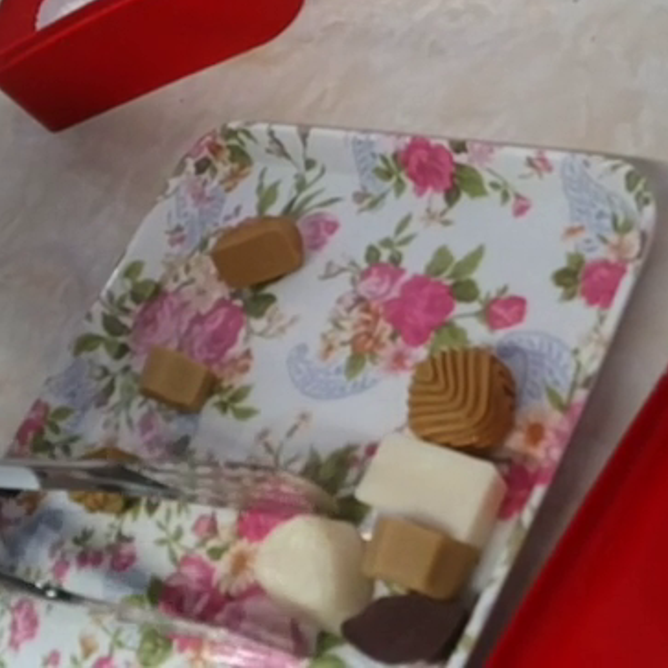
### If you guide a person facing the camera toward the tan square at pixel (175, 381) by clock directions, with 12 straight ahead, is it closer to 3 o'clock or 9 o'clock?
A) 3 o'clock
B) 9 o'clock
A

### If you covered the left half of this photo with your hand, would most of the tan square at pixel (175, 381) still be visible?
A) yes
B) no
B

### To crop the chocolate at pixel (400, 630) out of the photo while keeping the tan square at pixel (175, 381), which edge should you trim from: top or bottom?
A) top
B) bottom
B

